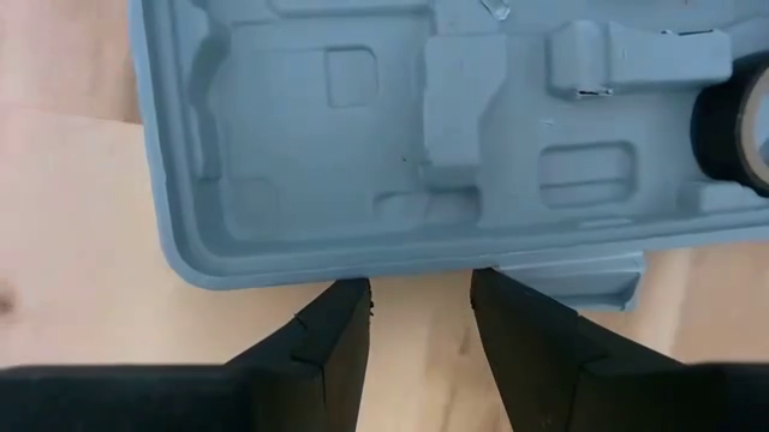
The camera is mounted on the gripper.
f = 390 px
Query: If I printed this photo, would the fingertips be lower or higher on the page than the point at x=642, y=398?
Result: higher
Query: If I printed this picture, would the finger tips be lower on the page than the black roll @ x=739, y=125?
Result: yes
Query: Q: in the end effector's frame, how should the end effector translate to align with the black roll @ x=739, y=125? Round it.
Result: right: 9 cm, then up: 4 cm
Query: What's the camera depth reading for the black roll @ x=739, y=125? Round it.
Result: 11 cm
